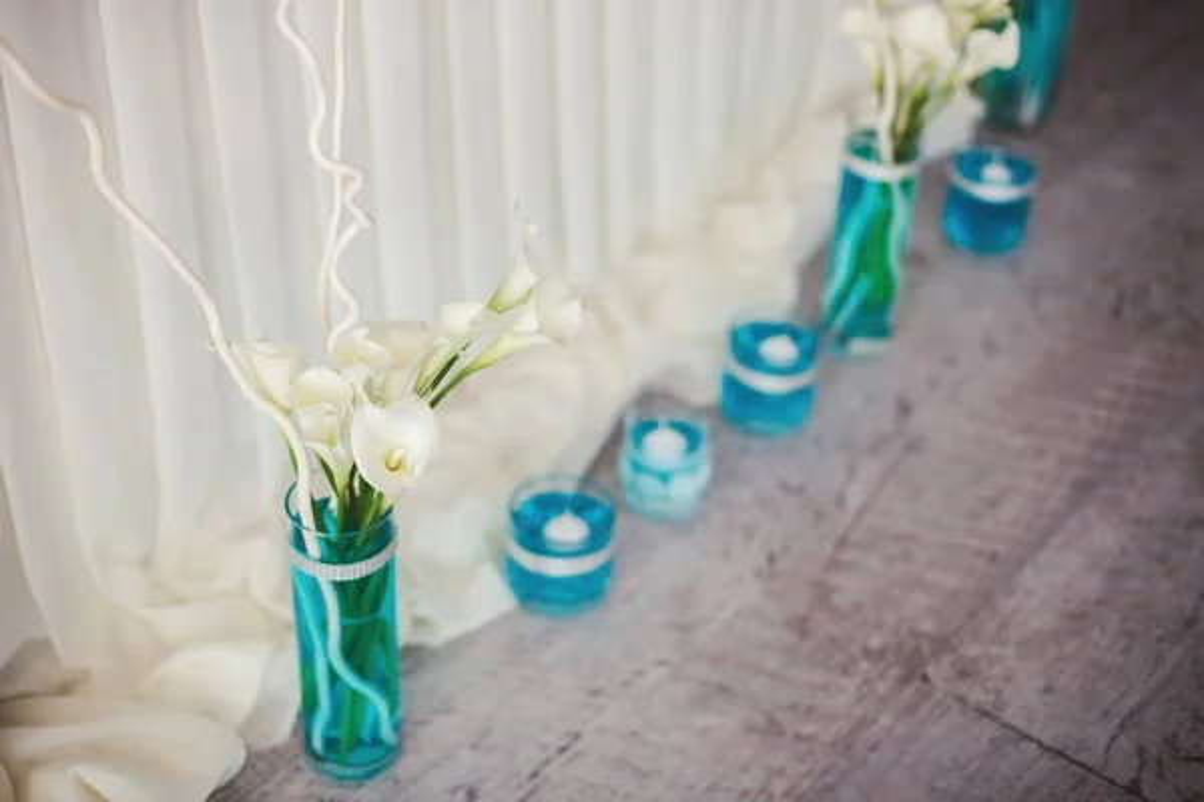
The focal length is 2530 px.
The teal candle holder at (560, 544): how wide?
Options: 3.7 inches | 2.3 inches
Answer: 3.7 inches
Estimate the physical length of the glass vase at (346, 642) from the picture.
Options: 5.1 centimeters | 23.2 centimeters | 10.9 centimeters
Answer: 23.2 centimeters
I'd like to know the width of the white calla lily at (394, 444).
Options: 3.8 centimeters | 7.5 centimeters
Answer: 7.5 centimeters
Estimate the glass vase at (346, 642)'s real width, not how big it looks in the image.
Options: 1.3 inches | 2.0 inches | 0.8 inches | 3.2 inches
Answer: 3.2 inches
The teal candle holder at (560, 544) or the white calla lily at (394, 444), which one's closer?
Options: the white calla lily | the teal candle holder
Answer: the white calla lily
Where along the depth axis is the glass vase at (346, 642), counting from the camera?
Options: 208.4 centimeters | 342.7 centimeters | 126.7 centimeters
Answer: 208.4 centimeters
